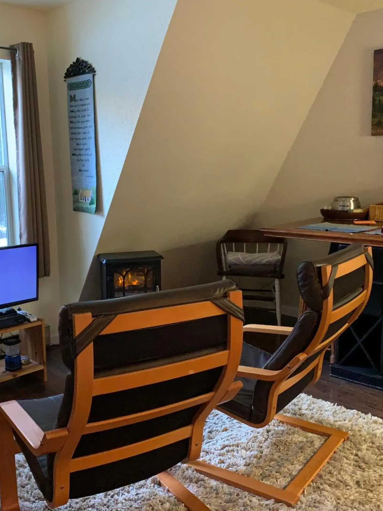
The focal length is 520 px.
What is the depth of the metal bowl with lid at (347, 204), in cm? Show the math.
Endpoints: (331, 204), (360, 204)
Actual size ≈ 20.3 cm
Size in the image = 360 - 331 = 29 px
Depth = focal length * actual size / size in the image = 520 * 20.3 / 29 = 364.0 cm
